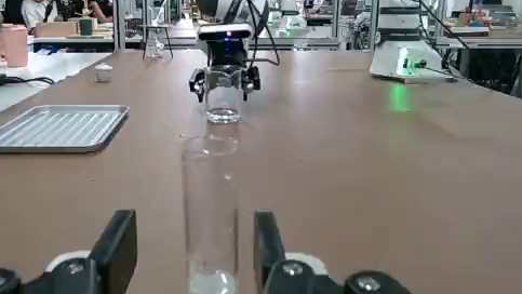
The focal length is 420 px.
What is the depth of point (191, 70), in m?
1.37
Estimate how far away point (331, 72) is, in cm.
132.1
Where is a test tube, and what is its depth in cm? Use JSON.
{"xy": [211, 240], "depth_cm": 12.5}
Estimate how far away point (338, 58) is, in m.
1.62
